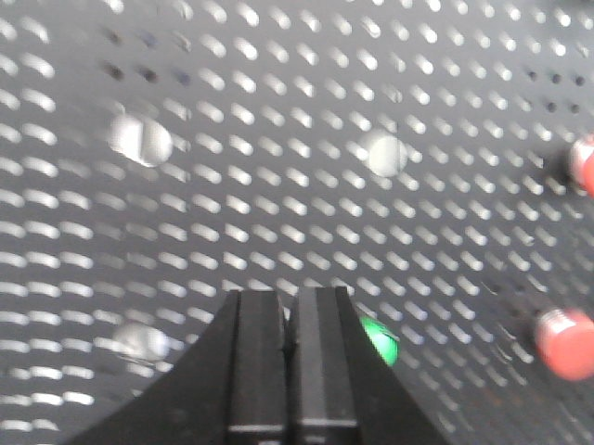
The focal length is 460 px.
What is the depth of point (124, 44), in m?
0.222
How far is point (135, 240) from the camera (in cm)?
24.1
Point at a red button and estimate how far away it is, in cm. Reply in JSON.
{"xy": [563, 331], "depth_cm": 27.3}
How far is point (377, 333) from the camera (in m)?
0.263
